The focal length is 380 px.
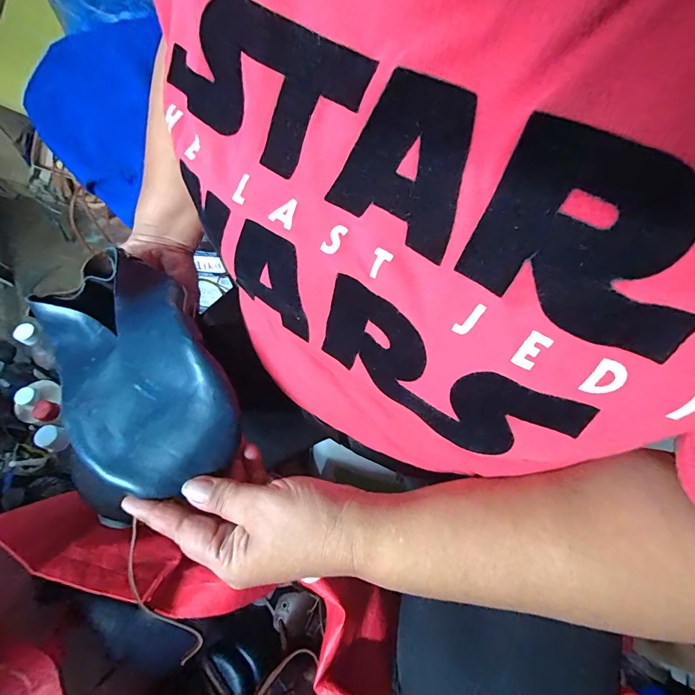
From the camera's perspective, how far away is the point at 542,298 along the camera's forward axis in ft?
0.394

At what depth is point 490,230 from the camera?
0.411 ft

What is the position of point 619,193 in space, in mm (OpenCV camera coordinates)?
(73, -41, 103)

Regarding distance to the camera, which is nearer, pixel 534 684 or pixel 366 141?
pixel 366 141

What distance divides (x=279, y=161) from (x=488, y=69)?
88mm

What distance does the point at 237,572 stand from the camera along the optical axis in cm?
21.3

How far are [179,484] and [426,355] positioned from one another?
0.606 ft

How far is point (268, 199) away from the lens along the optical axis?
16.8 cm

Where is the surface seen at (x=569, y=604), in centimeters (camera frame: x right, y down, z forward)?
(10.6, 12.2, 18.2)

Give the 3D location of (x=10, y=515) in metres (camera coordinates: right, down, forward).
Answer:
(-0.305, 0.152, 0.344)

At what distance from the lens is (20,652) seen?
34.1 centimetres

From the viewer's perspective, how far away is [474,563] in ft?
0.638

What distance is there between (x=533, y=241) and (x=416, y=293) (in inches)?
1.66

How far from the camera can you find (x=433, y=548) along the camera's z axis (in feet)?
0.658

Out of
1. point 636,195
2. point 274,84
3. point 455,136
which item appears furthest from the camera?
point 274,84

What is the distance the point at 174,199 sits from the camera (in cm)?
38.3

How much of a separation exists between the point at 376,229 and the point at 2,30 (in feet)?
3.466

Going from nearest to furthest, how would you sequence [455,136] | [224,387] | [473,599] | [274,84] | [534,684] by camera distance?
[455,136]
[274,84]
[473,599]
[224,387]
[534,684]

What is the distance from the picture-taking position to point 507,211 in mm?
121

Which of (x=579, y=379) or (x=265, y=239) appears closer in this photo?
(x=579, y=379)

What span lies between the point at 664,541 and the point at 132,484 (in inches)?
11.12

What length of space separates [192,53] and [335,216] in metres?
0.098

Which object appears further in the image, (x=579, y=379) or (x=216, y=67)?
(x=216, y=67)
